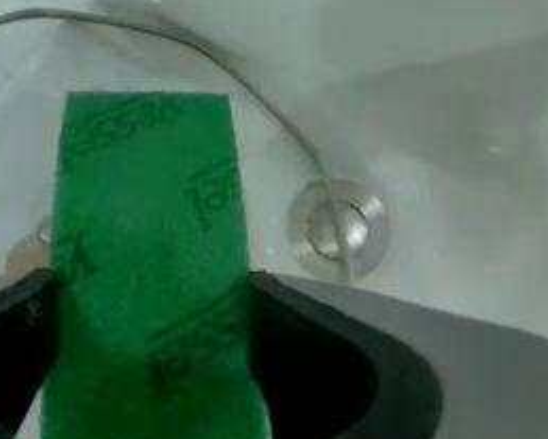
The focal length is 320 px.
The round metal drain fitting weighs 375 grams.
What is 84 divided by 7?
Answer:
12
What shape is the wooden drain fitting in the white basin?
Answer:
It's round, but metal, not wooden.
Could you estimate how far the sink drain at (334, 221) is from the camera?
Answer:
208 mm
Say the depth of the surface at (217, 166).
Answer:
110 mm
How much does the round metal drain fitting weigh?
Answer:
375 grams
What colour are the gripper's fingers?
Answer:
The gripper's fingers are black.
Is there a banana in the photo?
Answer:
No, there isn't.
